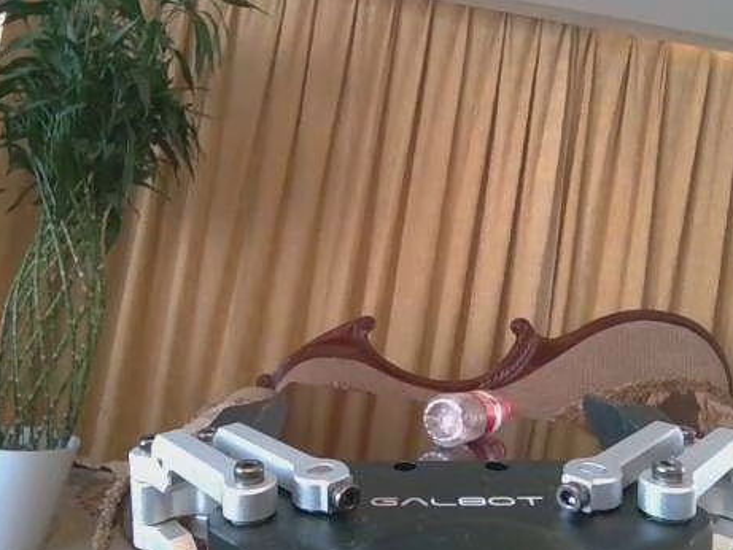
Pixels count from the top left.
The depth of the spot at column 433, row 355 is 2.77 metres.
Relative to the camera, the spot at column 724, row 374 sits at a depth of 2.19 metres.
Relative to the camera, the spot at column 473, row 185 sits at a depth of 2.78 metres.
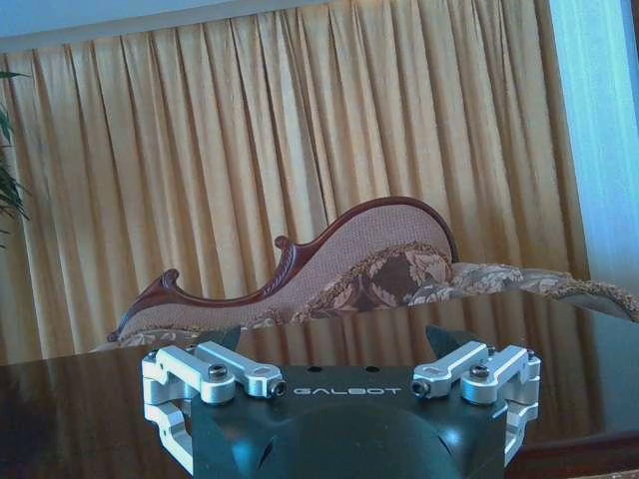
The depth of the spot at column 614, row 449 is 0.25 metres.
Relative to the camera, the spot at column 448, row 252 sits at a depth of 1.81 metres.
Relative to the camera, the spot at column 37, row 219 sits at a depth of 2.41 metres.
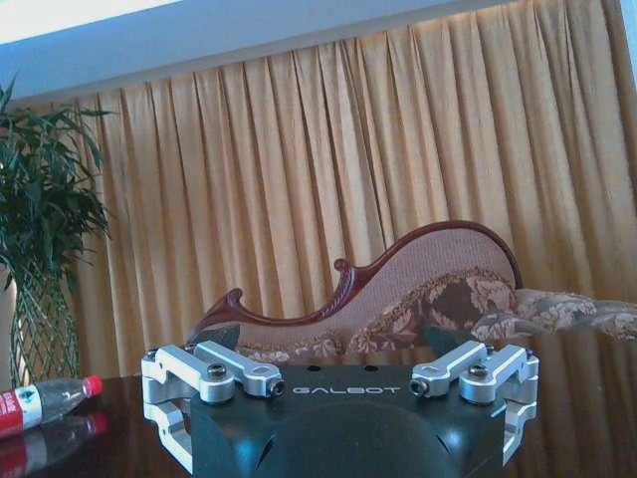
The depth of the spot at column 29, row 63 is 2.11 metres.
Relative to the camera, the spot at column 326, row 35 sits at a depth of 2.41 metres.
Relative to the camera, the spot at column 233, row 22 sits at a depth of 2.03 metres.
